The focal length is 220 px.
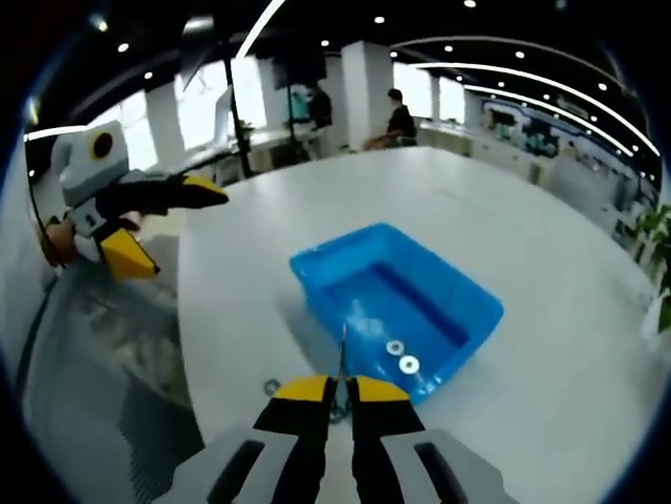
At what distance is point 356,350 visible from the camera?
0.151 metres

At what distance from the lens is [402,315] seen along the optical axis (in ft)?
0.701

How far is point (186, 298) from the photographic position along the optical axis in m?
0.249

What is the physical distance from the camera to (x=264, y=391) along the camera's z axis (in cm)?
16.2

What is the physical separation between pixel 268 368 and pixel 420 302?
0.536ft

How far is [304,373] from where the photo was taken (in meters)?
0.175

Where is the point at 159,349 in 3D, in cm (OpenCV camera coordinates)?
(-21.7, 9.9, 19.2)

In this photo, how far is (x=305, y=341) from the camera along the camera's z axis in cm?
20.0

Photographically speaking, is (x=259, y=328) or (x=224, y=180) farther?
(x=224, y=180)

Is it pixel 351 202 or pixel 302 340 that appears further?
pixel 351 202

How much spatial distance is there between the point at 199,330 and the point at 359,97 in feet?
12.858

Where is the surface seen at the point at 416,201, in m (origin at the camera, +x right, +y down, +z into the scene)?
(0.163, -0.139, 0.427)

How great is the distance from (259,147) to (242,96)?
215.5 centimetres

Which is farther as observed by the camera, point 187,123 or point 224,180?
point 187,123

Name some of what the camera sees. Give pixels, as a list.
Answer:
- tweezers [342,357]

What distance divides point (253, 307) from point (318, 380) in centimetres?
16.6

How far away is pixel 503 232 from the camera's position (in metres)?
0.328

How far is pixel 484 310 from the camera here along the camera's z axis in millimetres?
158
